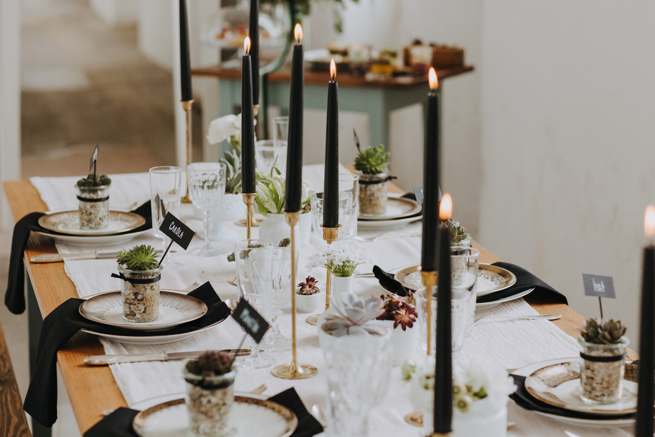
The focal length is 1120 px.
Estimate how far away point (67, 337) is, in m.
1.646
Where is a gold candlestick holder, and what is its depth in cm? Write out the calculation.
Position in the image: (294, 364)
Edges: (291, 212), (294, 378)
Apparent size = sqrt((294 - 291)^2 + (378 - 212)^2) = 166 px
Physical size: about 23.2 cm
Distance = focal length * physical size / apparent size = 1120 * 23.2 / 166 = 156.5 cm
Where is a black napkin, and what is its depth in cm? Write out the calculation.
Position in the image: (74, 323)
Edges: (33, 374), (213, 291)
Apparent size = sqrt((213 - 33)^2 + (374 - 291)^2) = 198 px
Physical size: about 29.8 cm
Distance = focal length * physical size / apparent size = 1120 * 29.8 / 198 = 168.6 cm
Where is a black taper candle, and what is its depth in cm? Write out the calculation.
Position in the image: (430, 180)
Edges: (428, 270), (432, 68)
Apparent size = sqrt((432 - 428)^2 + (270 - 68)^2) = 202 px
Physical size: about 24.7 cm
Distance = focal length * physical size / apparent size = 1120 * 24.7 / 202 = 137.0 cm
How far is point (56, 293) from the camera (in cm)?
189.7
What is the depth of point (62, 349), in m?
1.650
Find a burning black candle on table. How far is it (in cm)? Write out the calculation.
Position in the image: (295, 129)
Edges: (292, 212), (299, 24)
Apparent size = sqrt((299 - 292)^2 + (212 - 24)^2) = 188 px
Physical size: about 24.8 cm
Distance = focal length * physical size / apparent size = 1120 * 24.8 / 188 = 147.7 cm
